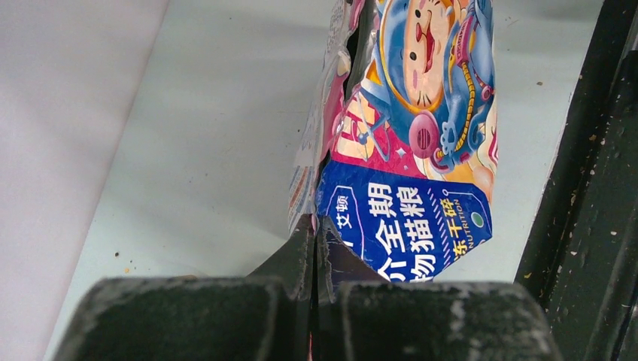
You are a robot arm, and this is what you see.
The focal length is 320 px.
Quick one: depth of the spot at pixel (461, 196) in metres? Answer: ~0.231 metres
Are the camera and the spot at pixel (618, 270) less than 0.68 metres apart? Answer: yes
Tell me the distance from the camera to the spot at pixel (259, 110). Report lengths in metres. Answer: ~0.515 metres
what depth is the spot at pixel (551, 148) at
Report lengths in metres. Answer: ~0.350 metres
